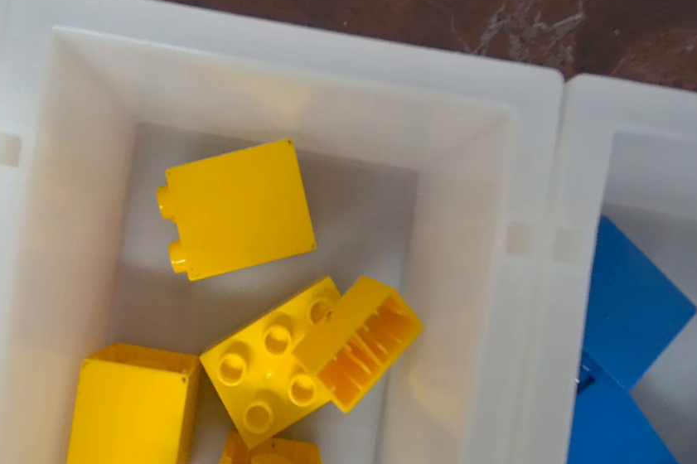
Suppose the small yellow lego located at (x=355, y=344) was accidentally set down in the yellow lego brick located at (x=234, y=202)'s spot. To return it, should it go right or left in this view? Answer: right
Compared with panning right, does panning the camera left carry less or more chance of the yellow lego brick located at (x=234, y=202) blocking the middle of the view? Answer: more
